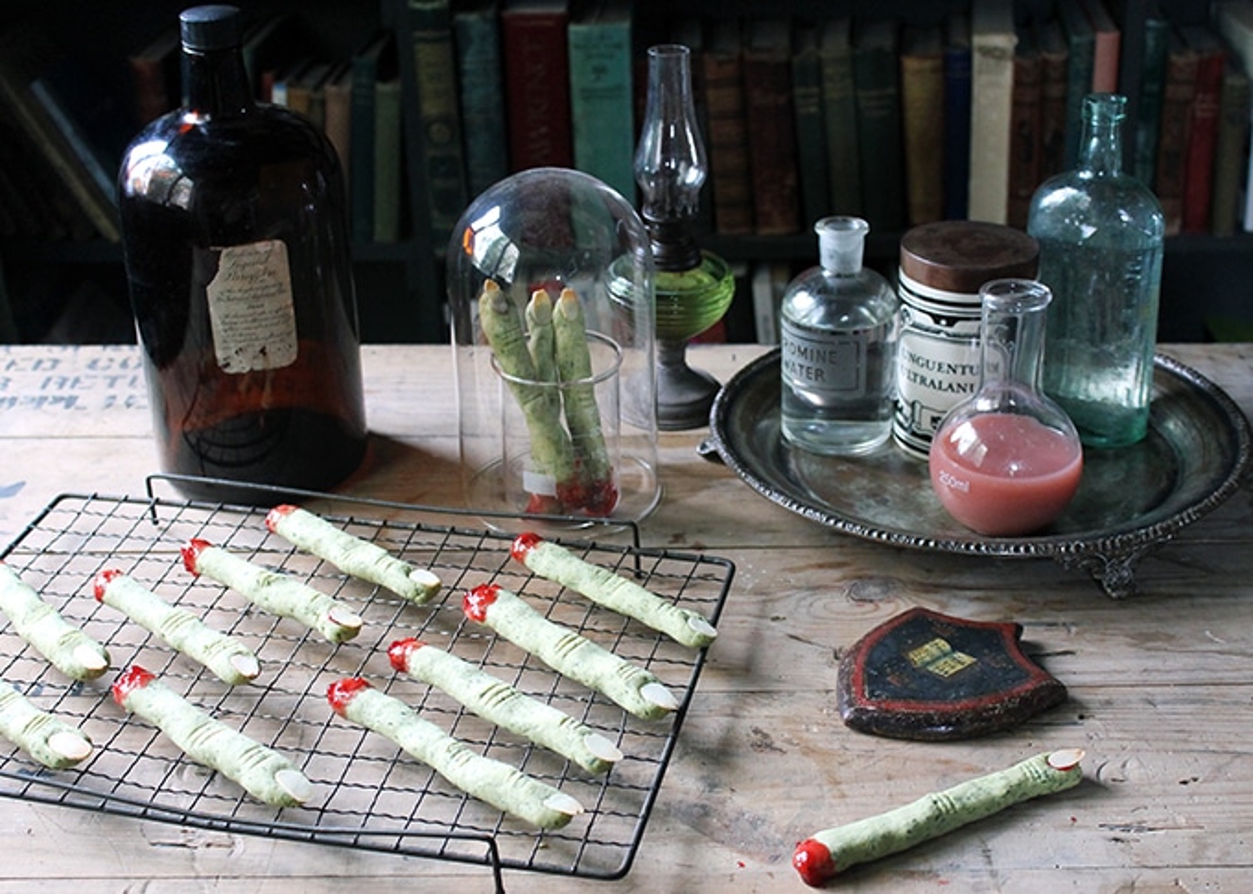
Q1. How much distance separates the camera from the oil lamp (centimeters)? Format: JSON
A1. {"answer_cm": 147}

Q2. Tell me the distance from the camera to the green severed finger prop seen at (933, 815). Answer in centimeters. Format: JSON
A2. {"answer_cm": 110}

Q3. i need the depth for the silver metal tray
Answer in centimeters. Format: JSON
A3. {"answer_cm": 134}

